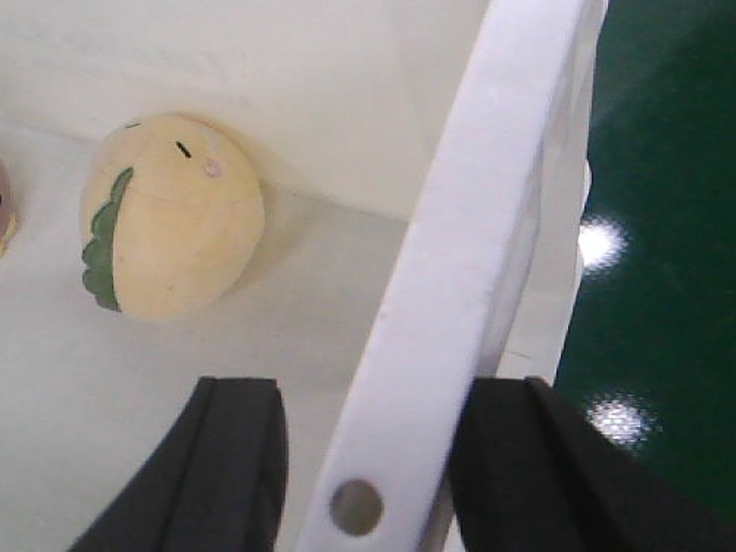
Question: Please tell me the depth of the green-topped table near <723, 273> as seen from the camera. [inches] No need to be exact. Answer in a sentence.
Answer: The camera depth at the green-topped table near <723, 273> is 15 inches.

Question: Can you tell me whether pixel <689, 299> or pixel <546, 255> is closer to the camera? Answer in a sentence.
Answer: Of pixel <689, 299> and pixel <546, 255>, the camera is closer to pixel <546, 255>.

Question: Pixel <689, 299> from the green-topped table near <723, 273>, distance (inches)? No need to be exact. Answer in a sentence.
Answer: As the crow flies, pixel <689, 299> to the green-topped table near <723, 273> is 1 inch.

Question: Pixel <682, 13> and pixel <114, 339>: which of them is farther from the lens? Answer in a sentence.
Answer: Of pixel <682, 13> and pixel <114, 339>, the more distant from the viewpoint is pixel <682, 13>.

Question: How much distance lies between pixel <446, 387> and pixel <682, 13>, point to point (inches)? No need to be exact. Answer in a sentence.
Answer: The distance from pixel <446, 387> to pixel <682, 13> is 17 inches.

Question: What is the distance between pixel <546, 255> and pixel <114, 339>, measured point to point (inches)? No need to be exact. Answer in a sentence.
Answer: distance from pixel <546, 255> to pixel <114, 339> is roughly 8 inches

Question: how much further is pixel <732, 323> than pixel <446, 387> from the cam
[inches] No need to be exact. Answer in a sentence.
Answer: Seen from the camera, pixel <732, 323> lies further off than pixel <446, 387> by about 11 inches.

